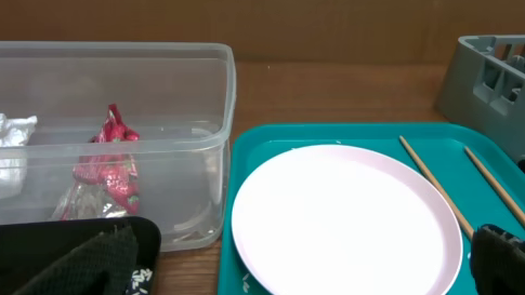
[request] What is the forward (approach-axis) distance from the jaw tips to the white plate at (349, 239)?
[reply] 0.145 meters or so.
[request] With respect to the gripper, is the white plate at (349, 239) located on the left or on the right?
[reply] right
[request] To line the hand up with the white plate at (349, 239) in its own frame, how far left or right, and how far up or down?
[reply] You'd move 0.036 meters to the right and 0.148 meters down.
